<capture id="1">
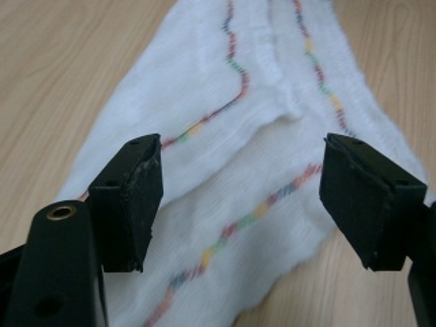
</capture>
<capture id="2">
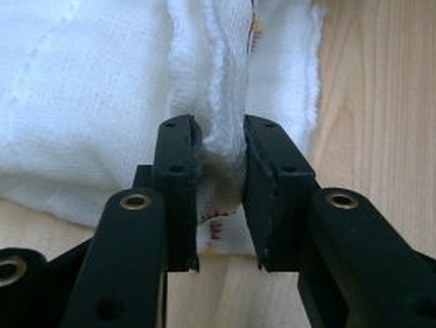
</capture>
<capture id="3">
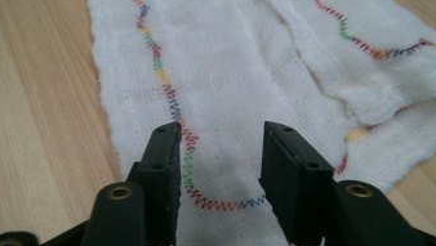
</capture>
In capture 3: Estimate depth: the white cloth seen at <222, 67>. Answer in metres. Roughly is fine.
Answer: 0.16
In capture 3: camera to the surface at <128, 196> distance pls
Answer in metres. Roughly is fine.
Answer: 0.06
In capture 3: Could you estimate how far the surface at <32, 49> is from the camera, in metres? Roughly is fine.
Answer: 0.15
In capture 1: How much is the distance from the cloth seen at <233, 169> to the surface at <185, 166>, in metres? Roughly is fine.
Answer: 0.03
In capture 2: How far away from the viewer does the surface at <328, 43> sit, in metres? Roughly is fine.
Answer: 0.17
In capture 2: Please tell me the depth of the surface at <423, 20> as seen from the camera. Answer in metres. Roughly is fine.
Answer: 0.18
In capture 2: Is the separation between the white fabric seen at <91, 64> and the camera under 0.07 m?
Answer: Nope
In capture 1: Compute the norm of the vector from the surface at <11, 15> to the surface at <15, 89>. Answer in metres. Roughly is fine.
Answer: 0.08
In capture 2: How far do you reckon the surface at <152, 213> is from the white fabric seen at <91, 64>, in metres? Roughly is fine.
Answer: 0.07
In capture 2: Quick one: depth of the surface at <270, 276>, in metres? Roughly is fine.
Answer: 0.13
